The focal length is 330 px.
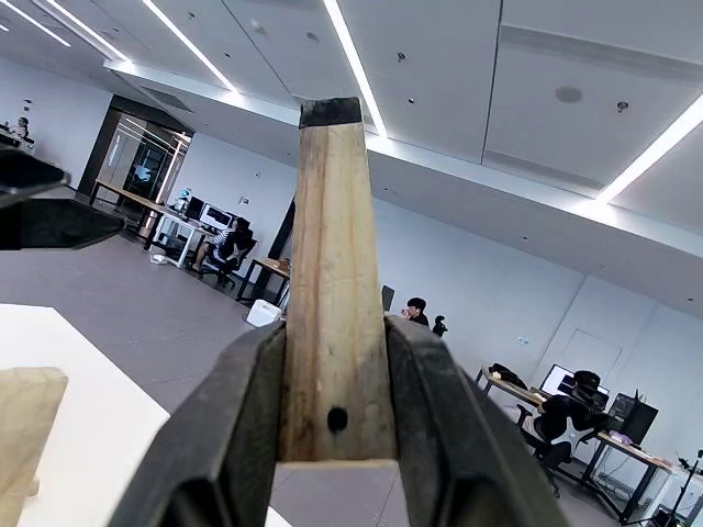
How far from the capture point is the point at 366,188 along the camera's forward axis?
0.369ft

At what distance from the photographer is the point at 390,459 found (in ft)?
0.252

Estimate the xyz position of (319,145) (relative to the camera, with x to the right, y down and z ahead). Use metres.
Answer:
(-0.010, -0.053, 0.120)

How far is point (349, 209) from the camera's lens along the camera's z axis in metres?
0.108

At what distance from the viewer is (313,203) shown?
0.110m

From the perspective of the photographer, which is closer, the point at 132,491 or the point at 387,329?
the point at 132,491

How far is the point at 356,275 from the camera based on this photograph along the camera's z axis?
0.098 m

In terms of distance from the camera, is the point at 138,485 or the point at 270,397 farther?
the point at 270,397

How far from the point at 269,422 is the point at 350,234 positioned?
0.059 metres

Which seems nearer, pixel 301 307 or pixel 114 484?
pixel 301 307

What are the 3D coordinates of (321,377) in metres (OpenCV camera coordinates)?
(-0.006, 0.021, 0.084)

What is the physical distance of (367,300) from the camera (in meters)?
0.094

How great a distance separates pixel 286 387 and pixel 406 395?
30mm

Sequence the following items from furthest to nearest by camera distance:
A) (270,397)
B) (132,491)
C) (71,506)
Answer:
(71,506)
(270,397)
(132,491)

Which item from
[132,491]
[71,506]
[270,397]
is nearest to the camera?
[132,491]

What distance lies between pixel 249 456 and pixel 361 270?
0.056 meters

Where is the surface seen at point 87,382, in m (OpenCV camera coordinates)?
(-0.404, 0.140, 0.521)

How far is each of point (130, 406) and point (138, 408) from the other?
0.013m

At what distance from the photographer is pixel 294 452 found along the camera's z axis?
78 millimetres

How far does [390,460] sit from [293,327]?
4.0 centimetres

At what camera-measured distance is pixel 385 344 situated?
88 mm

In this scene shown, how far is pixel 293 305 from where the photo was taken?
94mm
